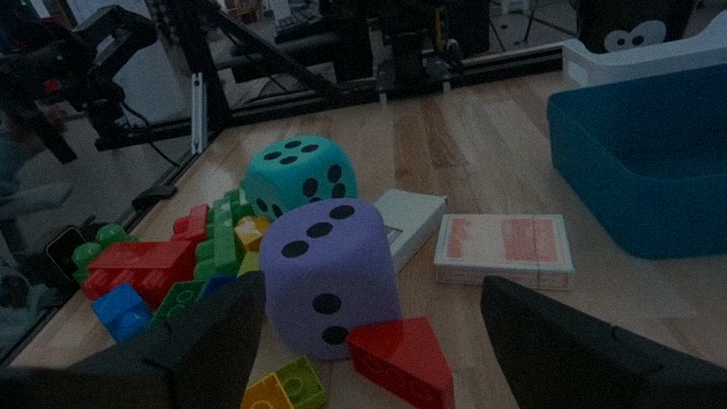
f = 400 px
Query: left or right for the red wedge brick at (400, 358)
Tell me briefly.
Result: Confirmed: right.
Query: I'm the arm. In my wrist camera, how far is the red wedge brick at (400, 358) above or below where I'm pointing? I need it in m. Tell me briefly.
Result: You need 0.089 m down.
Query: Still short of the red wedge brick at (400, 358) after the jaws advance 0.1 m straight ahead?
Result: No
